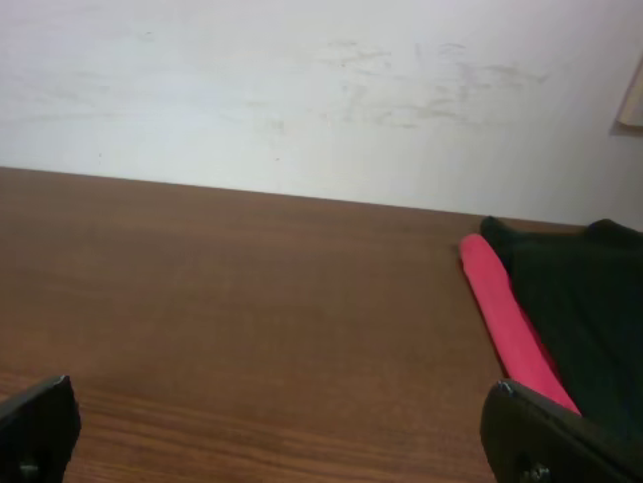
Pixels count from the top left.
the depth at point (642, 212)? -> 24.6 inches.
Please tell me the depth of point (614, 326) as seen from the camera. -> 15.8 inches.
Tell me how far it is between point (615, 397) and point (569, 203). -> 13.9 inches.
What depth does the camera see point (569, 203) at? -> 24.5 inches.
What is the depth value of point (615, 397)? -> 13.2 inches.
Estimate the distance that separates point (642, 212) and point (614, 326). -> 12.0 inches.
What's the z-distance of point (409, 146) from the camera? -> 23.4 inches.
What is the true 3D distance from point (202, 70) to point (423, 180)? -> 13.1 inches.
